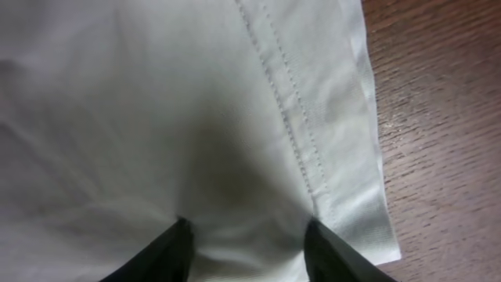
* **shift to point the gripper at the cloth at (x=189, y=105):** left by 19 mm, then up by 47 mm
